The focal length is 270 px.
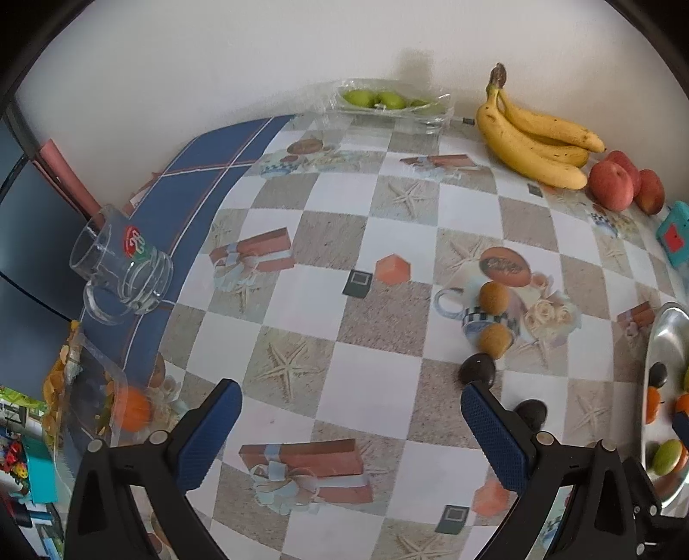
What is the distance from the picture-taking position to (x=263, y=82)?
12.98 inches

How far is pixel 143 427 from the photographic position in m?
0.180

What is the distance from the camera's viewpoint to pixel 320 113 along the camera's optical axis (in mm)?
297

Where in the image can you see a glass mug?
[123,263]

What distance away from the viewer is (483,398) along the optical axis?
89 mm

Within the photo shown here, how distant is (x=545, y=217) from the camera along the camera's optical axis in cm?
21.8

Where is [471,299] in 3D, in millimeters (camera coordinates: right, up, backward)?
(99, 3, -199)

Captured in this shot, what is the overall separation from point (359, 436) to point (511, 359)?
129 millimetres

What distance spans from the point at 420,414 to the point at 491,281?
124 millimetres

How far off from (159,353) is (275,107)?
444mm

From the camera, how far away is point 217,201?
29.9cm

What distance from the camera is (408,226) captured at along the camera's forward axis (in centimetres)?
23.4

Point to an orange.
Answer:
(131, 409)

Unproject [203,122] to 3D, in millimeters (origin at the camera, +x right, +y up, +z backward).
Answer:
(-318, 393, -410)

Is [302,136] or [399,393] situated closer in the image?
[399,393]

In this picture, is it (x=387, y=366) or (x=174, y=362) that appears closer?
(x=387, y=366)

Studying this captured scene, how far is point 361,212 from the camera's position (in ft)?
0.809

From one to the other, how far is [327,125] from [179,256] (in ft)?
0.939

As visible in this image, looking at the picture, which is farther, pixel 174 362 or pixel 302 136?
pixel 302 136
